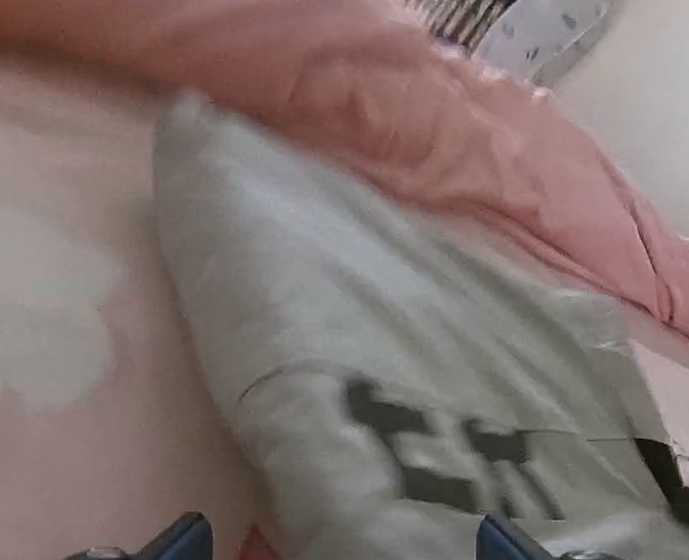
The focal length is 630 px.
Okay, how far behind the point at (208, 435) does the point at (161, 316) sit? The point at (161, 316) is farther by 3.4 centimetres.
Guess how far the point at (63, 200) is from the lens. Roughly 26.1 centimetres from the viewpoint.
Say which is nearer to the lens: the rolled pink quilt @ (421, 100) or the point at (125, 448). The nearer one is the point at (125, 448).
Seen from the camera, which is farther off, the point at (80, 22) or the point at (563, 146)? The point at (563, 146) sits farther back.
I want to know how far the rolled pink quilt @ (421, 100) is from the point at (208, 435). About 54.9 centimetres.
Please give distance of the point at (80, 22) from the point at (510, 166). Around 51.9 centimetres, point to point.
